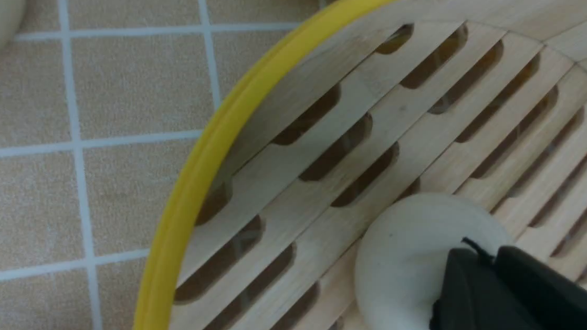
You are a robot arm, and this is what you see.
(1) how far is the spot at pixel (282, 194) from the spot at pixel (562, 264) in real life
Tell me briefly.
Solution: 10.9 centimeters or so.
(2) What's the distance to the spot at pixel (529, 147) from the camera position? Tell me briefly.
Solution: Approximately 18.0 centimeters.
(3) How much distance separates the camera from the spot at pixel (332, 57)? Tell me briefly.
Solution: About 16.3 centimeters.
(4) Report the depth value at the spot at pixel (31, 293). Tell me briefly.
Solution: I'd estimate 15.4 centimeters.
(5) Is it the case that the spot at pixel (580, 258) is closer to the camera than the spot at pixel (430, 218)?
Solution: Nope.
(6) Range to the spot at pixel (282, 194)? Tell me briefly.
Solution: I'd say 15.4 centimeters.
